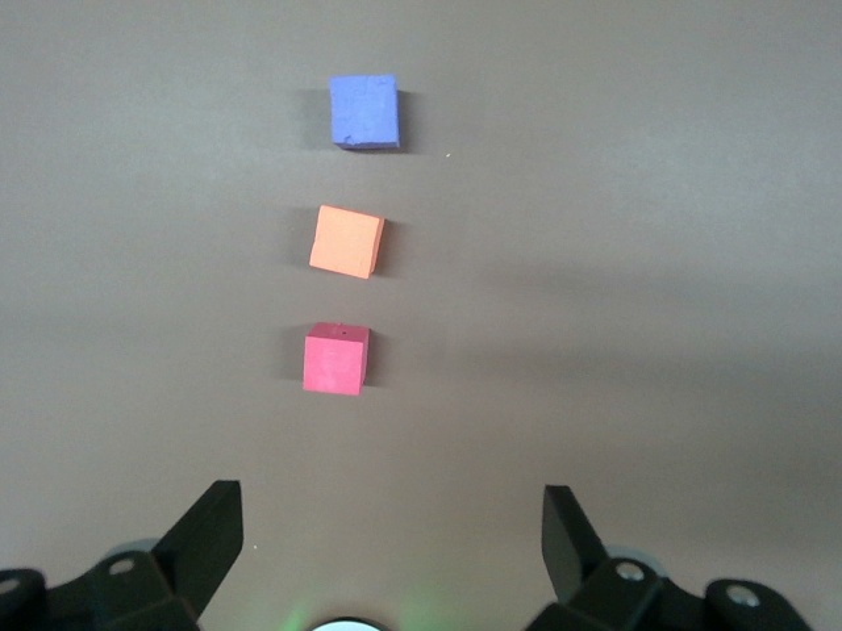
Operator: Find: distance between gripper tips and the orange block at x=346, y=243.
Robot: roughly 365 mm
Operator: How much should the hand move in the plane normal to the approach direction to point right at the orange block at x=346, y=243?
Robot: 67 mm left, then 108 mm up
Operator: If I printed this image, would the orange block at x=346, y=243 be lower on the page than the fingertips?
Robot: no
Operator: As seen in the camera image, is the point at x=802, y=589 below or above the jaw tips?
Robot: below
